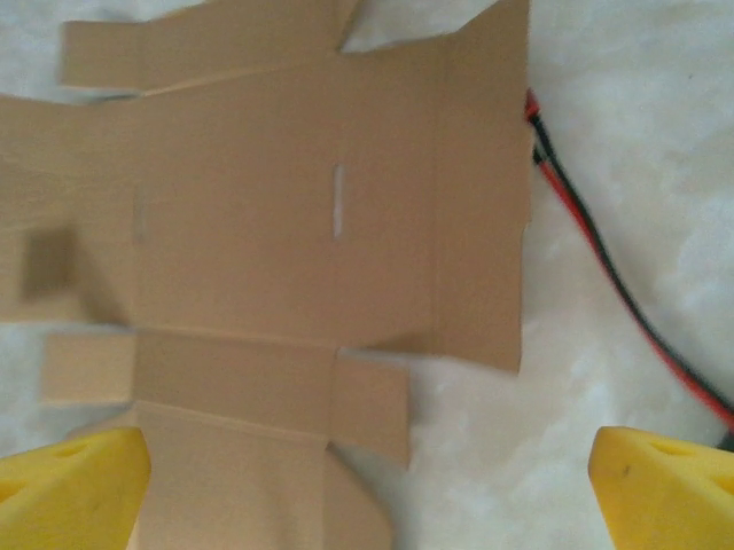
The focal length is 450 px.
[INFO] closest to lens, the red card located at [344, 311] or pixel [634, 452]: Not in this picture.
[INFO] cardboard pixel: [287, 229]
